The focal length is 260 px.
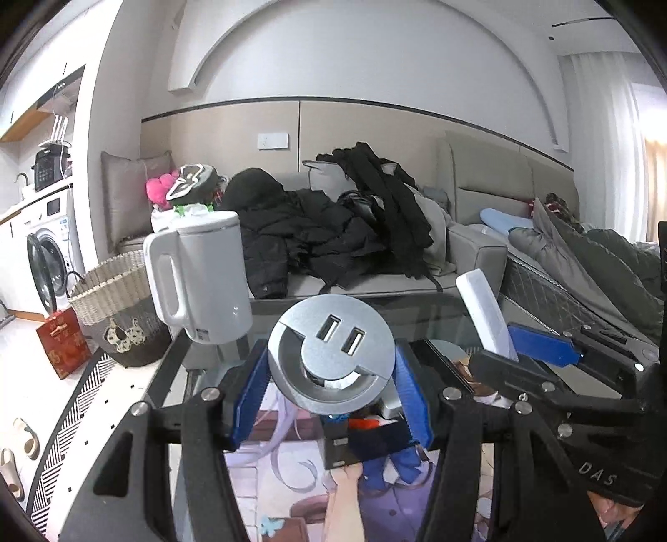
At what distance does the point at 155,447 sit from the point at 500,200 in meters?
1.870

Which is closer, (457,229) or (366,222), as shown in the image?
(366,222)

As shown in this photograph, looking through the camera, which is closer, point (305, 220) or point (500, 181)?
point (305, 220)

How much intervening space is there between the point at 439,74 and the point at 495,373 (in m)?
1.913

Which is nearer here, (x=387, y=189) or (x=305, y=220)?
(x=387, y=189)

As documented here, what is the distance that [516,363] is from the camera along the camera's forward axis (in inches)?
3.88

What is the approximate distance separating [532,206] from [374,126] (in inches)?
50.57

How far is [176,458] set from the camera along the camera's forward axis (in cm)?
20.1

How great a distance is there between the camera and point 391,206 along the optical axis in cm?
89.6

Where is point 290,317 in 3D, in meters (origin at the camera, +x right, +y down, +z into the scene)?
(-0.019, 0.019, 0.115)

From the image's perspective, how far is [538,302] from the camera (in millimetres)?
816

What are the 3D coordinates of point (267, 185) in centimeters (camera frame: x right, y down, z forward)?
(-28.1, -40.0, 104.4)

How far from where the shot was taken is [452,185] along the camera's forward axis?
1.330 metres

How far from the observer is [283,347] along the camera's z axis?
0.109 meters

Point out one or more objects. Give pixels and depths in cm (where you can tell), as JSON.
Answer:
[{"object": "round silver disc", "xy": [332, 355], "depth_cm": 10.7}, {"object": "glass table", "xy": [417, 313]}]

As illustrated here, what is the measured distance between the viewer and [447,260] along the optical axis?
3.529 feet

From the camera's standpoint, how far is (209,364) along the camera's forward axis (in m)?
0.372

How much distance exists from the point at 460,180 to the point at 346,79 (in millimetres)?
918
